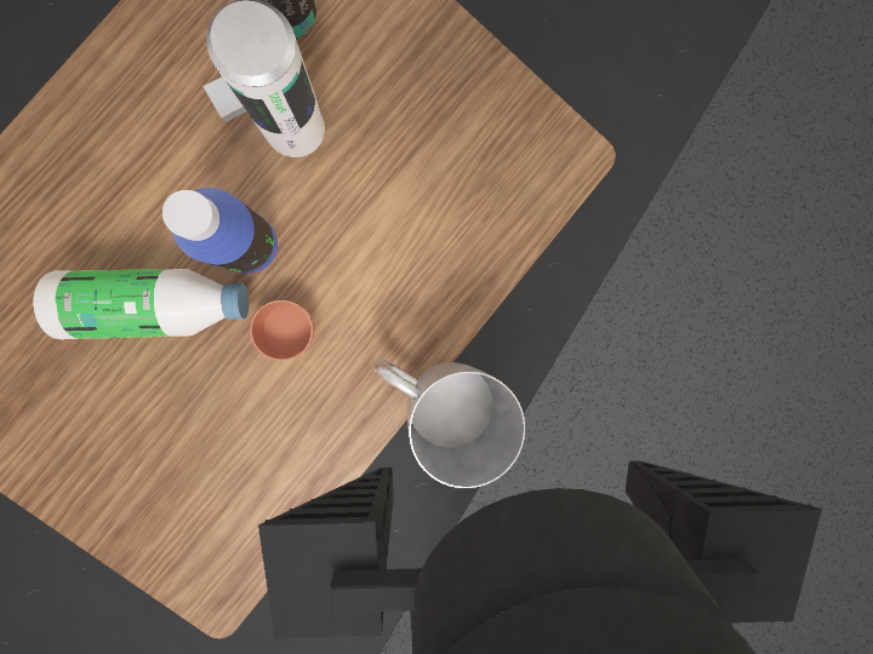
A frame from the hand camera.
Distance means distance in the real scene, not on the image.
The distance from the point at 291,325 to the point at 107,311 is 0.136 metres.
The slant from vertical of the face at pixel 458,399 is 90 deg.
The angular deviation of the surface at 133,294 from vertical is 78 deg.
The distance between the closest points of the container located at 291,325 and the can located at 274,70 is 0.129 metres.
